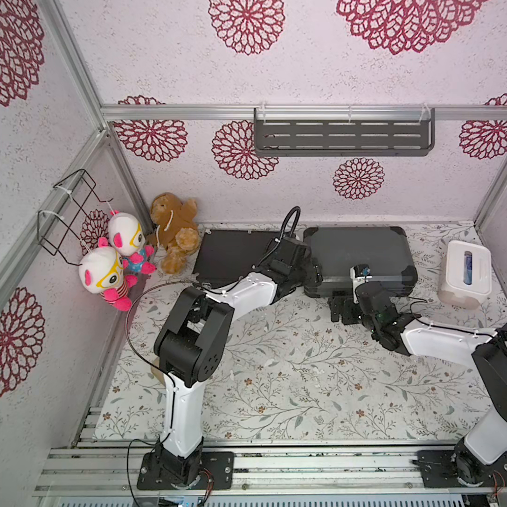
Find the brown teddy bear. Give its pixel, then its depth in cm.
(176, 235), 100.6 cm
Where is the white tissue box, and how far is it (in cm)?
(467, 280), 100.2 cm
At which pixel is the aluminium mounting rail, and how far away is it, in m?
(334, 468), 0.769 m
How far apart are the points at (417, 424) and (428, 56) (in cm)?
89.2
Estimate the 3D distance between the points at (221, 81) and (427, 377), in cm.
93.3
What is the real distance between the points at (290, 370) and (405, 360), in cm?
30.5
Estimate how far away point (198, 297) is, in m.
0.56
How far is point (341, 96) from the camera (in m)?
0.94
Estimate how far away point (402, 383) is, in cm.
88.3
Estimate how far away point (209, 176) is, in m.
1.13
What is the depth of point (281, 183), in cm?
115.8
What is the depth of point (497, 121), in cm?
99.2
